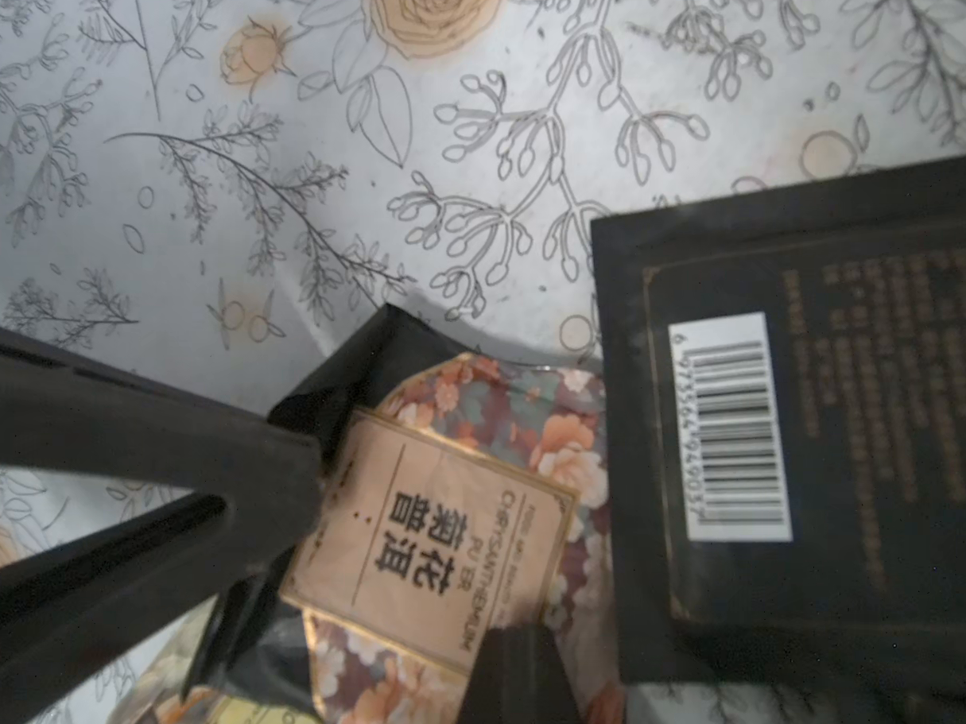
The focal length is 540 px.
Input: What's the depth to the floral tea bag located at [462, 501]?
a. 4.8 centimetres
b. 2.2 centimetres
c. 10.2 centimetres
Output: c
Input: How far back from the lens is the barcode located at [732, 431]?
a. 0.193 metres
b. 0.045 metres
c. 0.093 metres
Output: c
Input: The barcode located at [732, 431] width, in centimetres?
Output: 1.6 centimetres.
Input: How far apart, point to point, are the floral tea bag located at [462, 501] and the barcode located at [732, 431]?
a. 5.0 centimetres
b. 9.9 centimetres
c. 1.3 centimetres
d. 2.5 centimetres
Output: a
